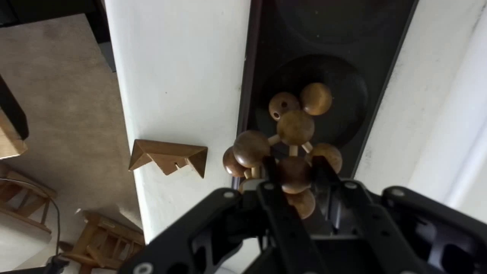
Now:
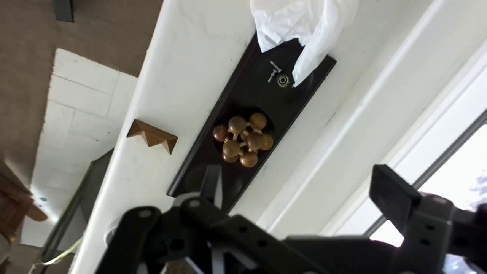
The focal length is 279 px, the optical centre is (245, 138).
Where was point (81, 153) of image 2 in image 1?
hidden
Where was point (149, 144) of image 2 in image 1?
[165, 171]
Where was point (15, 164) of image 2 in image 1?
[129, 212]
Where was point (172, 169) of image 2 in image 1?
hidden
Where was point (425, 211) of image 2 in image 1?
on the gripper
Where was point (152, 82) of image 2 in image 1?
[132, 72]
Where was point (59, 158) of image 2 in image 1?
hidden
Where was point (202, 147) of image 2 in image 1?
hidden
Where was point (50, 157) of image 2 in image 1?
hidden
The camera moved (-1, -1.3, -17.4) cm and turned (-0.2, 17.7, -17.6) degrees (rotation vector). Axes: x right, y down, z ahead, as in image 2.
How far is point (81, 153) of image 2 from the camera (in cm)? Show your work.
In image 1: hidden, so can't triangulate
Depth ≈ 170.1 cm
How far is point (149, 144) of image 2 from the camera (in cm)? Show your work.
In image 1: (165, 171)
Lens distortion: small
With the camera's turn undone = (165, 171) rotated by (0.2, -17.7, 17.6) degrees = (53, 131)
Shift in x = 53 − 149 = -96 px
Pixels from centre = 53 − 245 = -192 px
Depth = (focal length × move right − pixels from centre × move ahead) ÷ shift = (279 × (-1) − (-192) × (-17.4)) ÷ (-96) = (-279 − 3340.8) ÷ (-96) = -3619.8 ÷ (-96) = 37.7 cm
